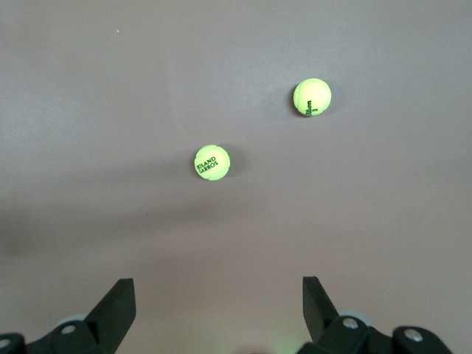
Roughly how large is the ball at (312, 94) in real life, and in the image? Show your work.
True size ≈ 6.5 cm
Endpoints: (312, 78), (312, 115)
Size in the image = 115 − 78 = 37 px
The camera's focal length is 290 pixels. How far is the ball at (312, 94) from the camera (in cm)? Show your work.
Depth = focal length × true size / size in the image = 290 × 6.5 / 37 = 50.9 cm
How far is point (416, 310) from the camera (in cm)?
66.6
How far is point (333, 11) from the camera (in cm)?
52.9
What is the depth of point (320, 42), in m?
0.541
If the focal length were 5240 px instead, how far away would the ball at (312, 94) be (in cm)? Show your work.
Depth = focal length × true size / size in the image = 5240 × 6.5 / 37 = 920.5 cm
